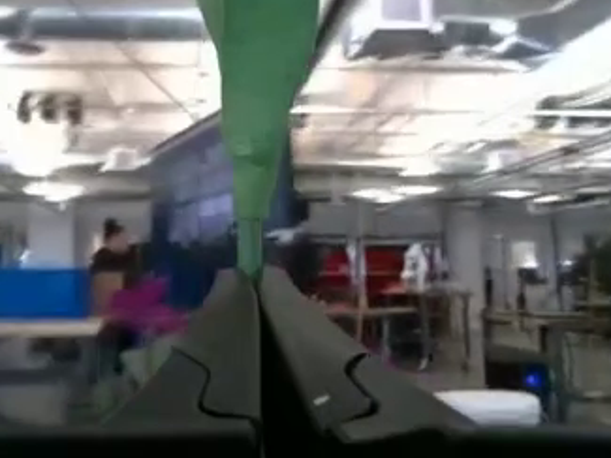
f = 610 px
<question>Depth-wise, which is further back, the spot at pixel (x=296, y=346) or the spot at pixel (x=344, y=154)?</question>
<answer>The spot at pixel (x=344, y=154)</answer>
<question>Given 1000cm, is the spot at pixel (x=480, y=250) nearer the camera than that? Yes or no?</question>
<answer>Yes</answer>
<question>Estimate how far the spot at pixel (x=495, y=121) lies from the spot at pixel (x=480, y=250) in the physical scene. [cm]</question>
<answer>100cm</answer>
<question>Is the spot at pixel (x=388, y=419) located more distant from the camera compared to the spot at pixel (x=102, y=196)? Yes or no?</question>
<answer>No</answer>
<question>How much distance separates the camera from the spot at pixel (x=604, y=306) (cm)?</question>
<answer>465cm</answer>
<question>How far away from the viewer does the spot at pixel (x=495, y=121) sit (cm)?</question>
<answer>465cm</answer>
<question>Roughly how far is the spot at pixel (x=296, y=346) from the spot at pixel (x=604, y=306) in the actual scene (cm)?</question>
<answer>502cm</answer>
